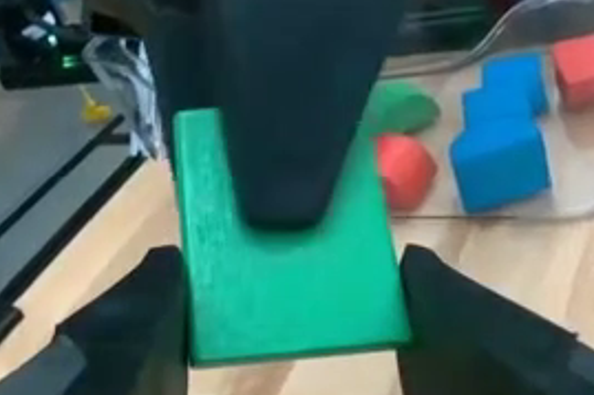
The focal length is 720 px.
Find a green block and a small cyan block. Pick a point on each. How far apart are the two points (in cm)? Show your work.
Green block: at (292, 292), depth ≈ 9.6 cm
Small cyan block: at (500, 151), depth ≈ 30.0 cm
Offset across the image ≈ 10.4 cm
Depth offset = 30.0 - 9.6 = 20.4 cm
Distance = √(offset across the image² + depth offset²) = √(10.4² + 20.4²) = 22.9 cm
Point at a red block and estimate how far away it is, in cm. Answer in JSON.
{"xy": [588, 60], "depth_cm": 33.5}
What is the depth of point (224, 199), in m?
0.10
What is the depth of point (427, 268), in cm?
9.9
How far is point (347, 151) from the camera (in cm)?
10.5
